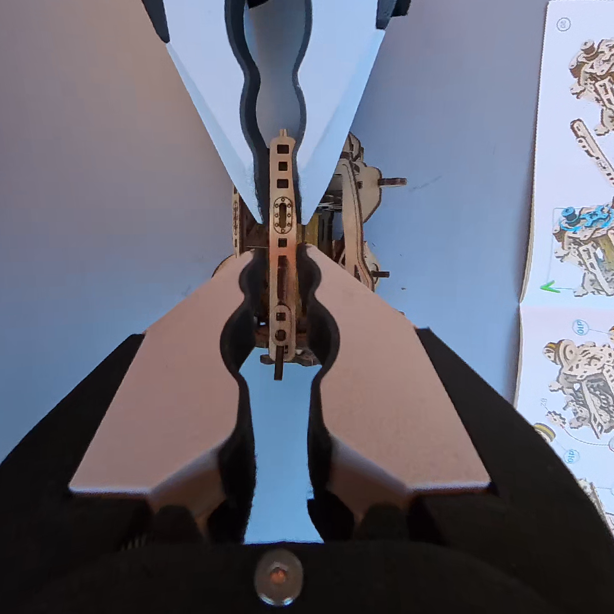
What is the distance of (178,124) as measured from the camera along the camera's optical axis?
8.62 inches

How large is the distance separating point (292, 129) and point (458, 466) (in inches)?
7.67

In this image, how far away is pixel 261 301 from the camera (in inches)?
6.00

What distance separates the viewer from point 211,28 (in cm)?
11.6

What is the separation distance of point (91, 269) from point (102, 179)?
0.051 metres

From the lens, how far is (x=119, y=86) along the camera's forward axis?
0.712ft

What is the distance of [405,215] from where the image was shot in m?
0.222

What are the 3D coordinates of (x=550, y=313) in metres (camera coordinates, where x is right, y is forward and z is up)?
(0.126, 0.225, -0.002)

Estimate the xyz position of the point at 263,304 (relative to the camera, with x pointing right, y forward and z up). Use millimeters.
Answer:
(-17, 152, 1)

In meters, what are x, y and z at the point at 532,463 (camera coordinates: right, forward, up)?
(0.036, 0.071, -0.025)

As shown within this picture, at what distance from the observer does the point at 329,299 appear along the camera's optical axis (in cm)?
10.7

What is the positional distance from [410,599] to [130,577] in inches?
1.31

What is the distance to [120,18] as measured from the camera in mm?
212

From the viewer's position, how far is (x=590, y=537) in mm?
61

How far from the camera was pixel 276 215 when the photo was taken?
146 millimetres
